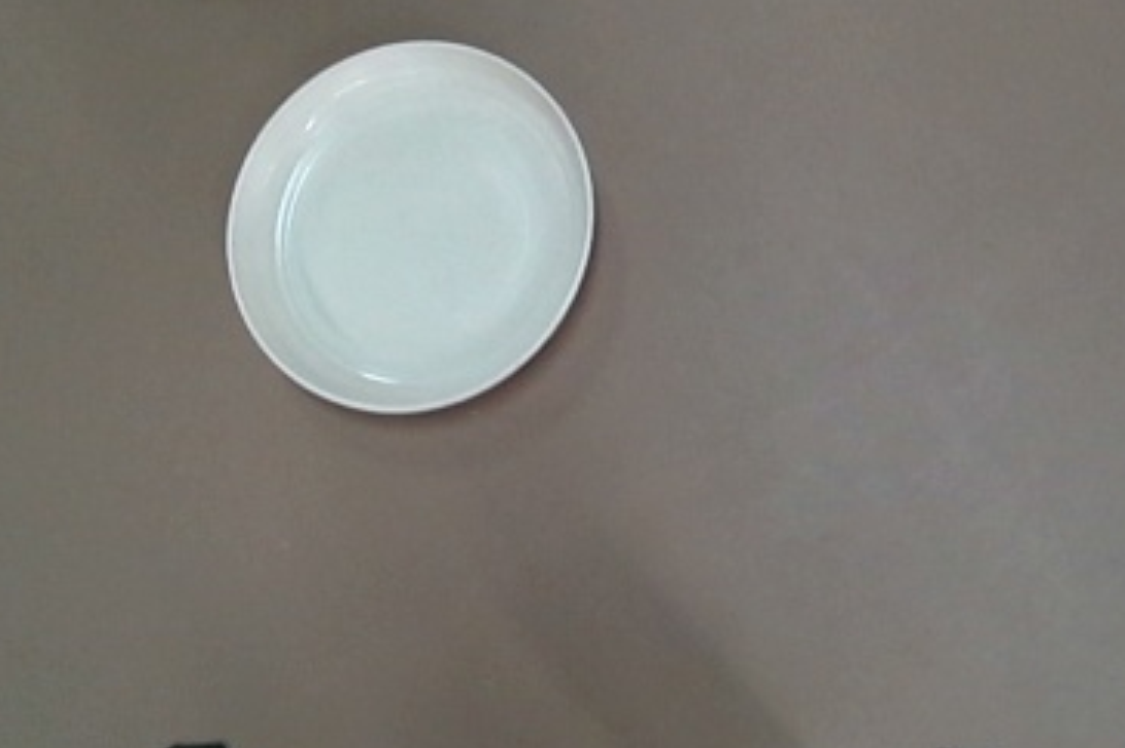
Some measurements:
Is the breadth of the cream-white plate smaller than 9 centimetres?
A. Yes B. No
B
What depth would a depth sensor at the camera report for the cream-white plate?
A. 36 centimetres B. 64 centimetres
B
